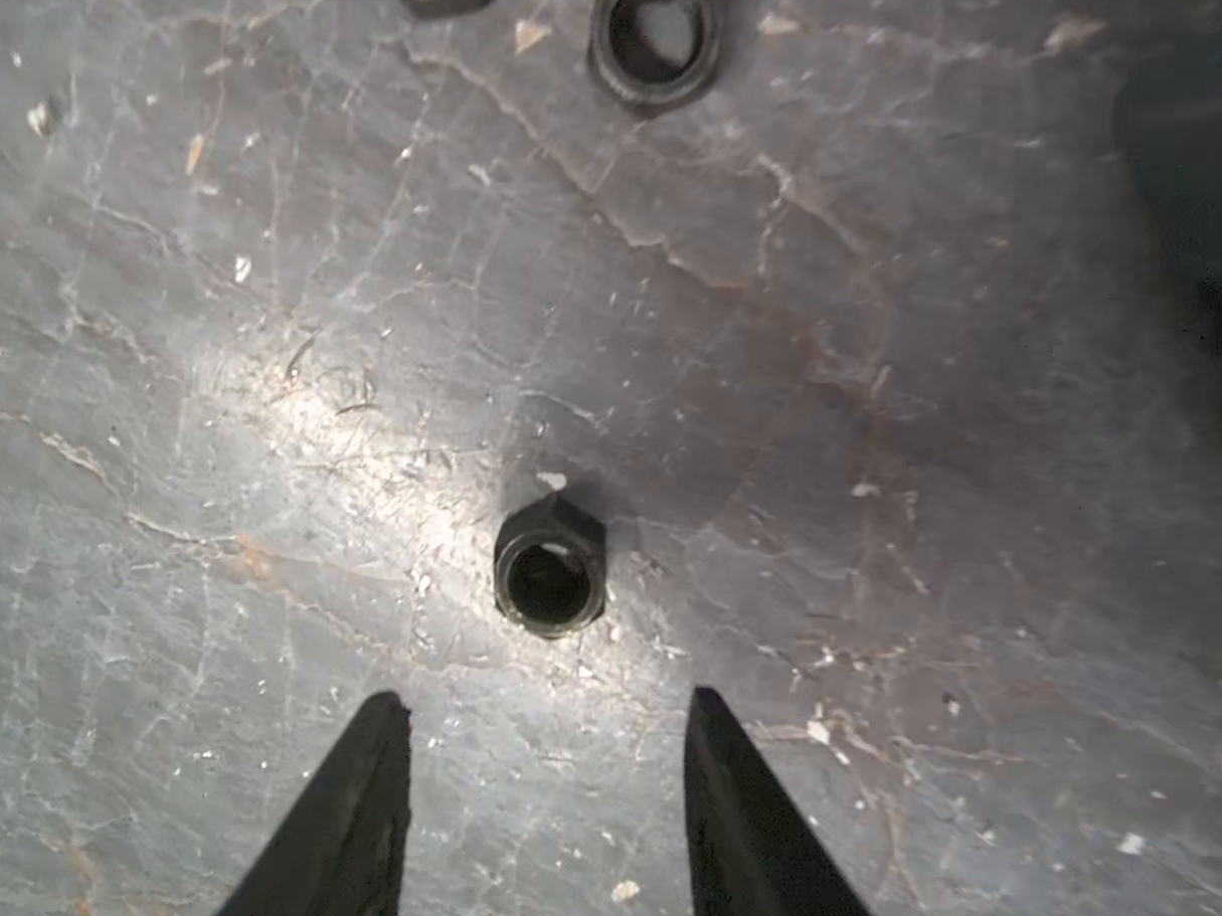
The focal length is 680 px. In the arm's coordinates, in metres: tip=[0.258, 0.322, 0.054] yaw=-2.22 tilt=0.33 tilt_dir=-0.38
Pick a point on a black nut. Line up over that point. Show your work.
Black nut: pixel (553, 592)
Where the gripper would land: (566, 633)
Offset right in the image ≈ -0.003 m
Offset up in the image ≈ 0.006 m
Image right, in the arm's axes = (cos(yaw), sin(yaw)) = (cos(-2.22), sin(-2.22)) = (-0.605, -0.797)
Image up, in the arm's axes = (-sin(yaw), cos(yaw)) = (0.797, -0.605)
Move = offset right · image right + offset up · image up = -0.003 · (-0.605, -0.797) + 0.006 · (0.797, -0.605) = (0.007, -0.001) m
Target = tip + move = (0.258, 0.322) + (0.007, -0.001) = (0.265, 0.321) m
Distance to move = √(0.007² + (-0.001)²) = 0.007 m
Lined up to begin with (within 0.02 m)? 0.007 < 0.02, so yes
